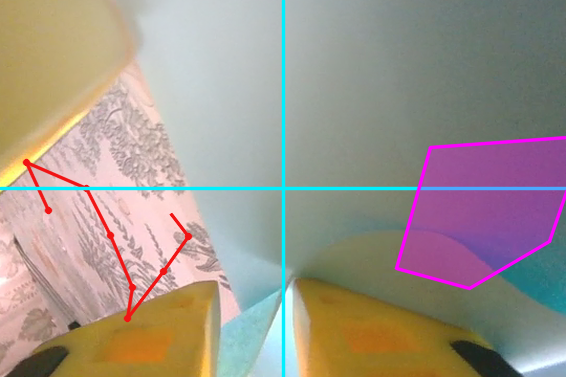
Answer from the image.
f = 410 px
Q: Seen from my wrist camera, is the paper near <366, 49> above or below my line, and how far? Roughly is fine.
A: up 6 centimeters
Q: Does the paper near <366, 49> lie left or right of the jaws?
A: right
